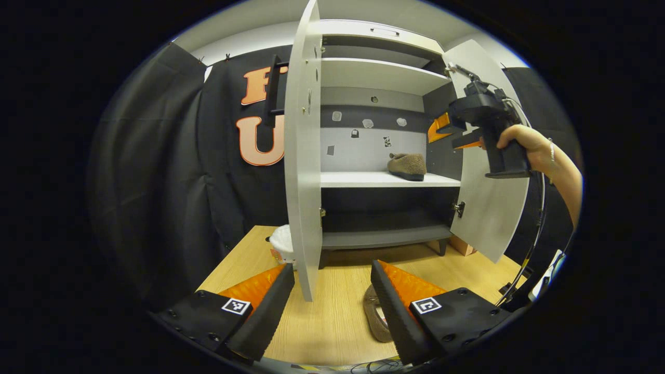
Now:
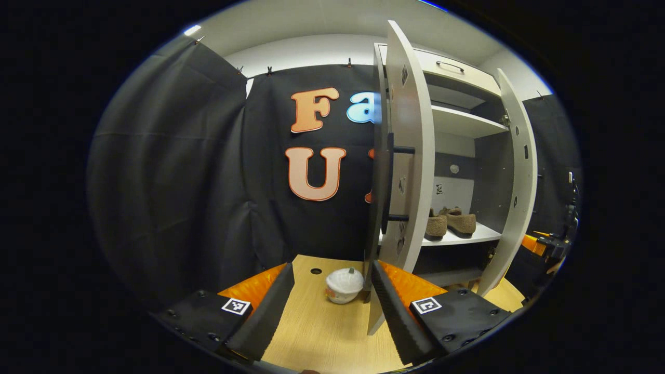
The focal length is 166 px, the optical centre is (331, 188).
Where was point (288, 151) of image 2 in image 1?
[238, 122]
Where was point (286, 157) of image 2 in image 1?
[236, 127]
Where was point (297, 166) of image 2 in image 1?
[247, 134]
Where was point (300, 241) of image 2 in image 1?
[256, 211]
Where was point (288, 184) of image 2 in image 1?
[239, 152]
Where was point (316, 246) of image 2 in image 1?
[273, 215]
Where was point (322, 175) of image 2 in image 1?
[270, 140]
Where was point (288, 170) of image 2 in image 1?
[238, 139]
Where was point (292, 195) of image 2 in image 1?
[243, 163]
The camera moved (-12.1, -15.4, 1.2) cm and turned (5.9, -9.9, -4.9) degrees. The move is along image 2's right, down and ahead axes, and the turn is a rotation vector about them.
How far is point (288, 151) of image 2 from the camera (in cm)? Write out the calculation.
Same point in image 1: (238, 122)
Lens distortion: too large to triangulate
Depth by eye ≈ 94.0 cm
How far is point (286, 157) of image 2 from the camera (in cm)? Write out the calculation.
Same point in image 1: (236, 127)
Lens distortion: too large to triangulate
Depth by eye ≈ 96.2 cm
